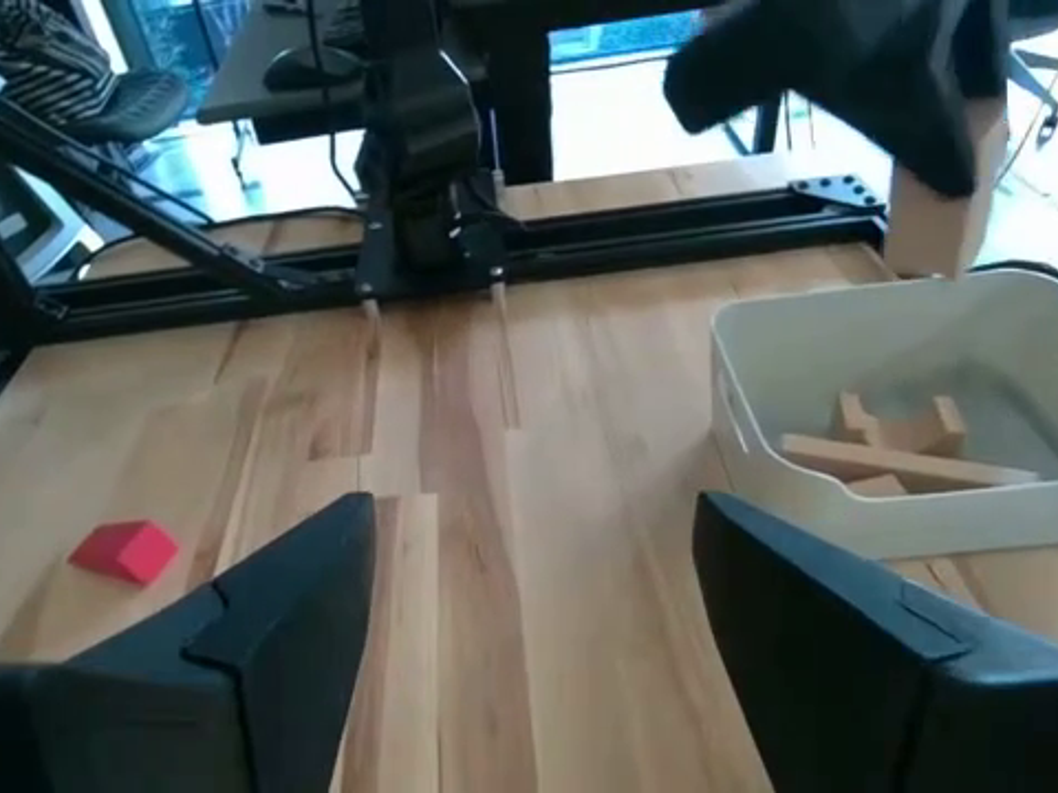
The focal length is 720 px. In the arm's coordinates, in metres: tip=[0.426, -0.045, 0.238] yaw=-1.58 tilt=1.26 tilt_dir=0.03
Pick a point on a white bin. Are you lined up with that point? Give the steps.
White bin: pixel (992, 340)
Spot straight below the gripper: below the picture
Error right in the picture ≈ 0.278 m
Error up in the picture ≈ 0.285 m
Picture right, in the arm's axes = (cos(yaw), sin(yaw)) = (cos(-1.58), sin(-1.58)) = (-0.009, -1.000)
Picture up, in the arm's axes = (-sin(yaw), cos(yaw)) = (1.000, -0.009)
Move = error right × picture right + error up × picture up = 0.278 × (-0.009, -1.000) + 0.285 × (1.000, -0.009) = (0.282, -0.281) m
Goal = tip + move = (0.426, -0.045) + (0.282, -0.281) = (0.708, -0.326) m
Distance to move = √(0.282² + (-0.281)²) = 0.398 m
Lined up (within 0.02 m)? 0.398 ≥ 0.02, so no
